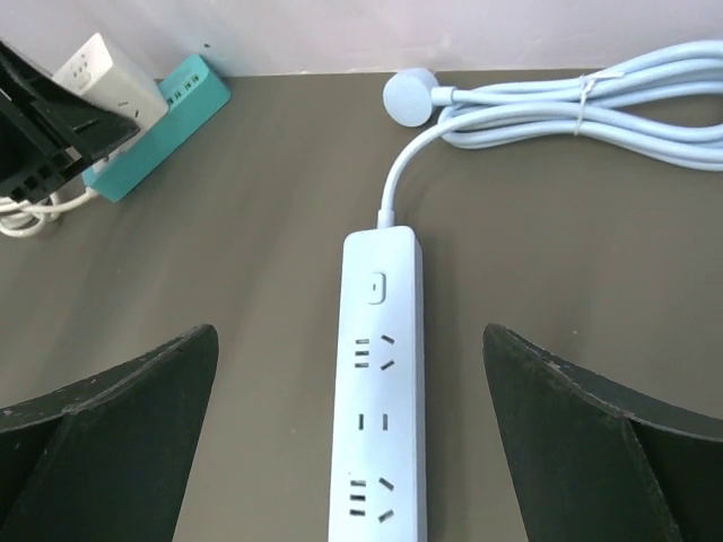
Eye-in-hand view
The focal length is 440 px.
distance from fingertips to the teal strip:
13 inches
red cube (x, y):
can't see any red cube
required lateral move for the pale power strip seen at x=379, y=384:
right
